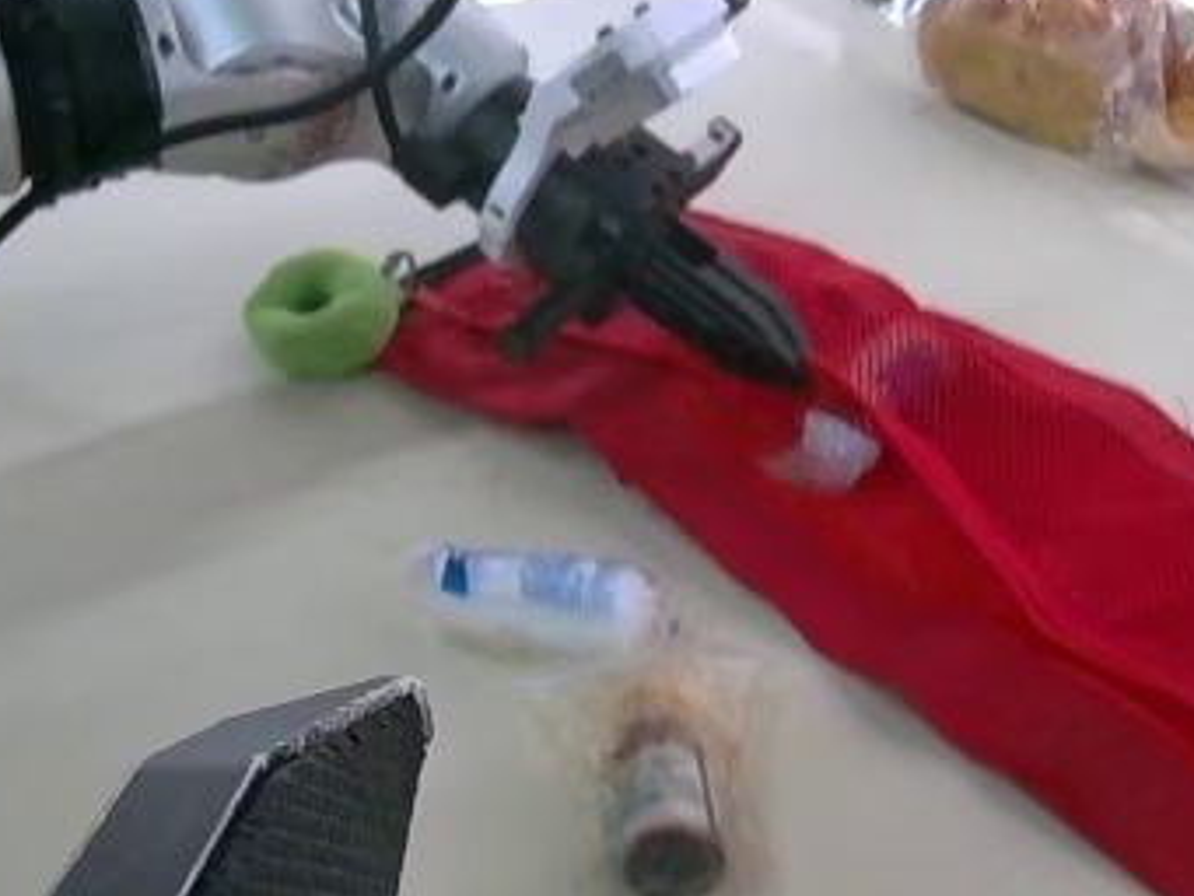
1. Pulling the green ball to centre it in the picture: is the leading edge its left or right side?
right
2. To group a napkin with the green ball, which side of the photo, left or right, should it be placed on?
left
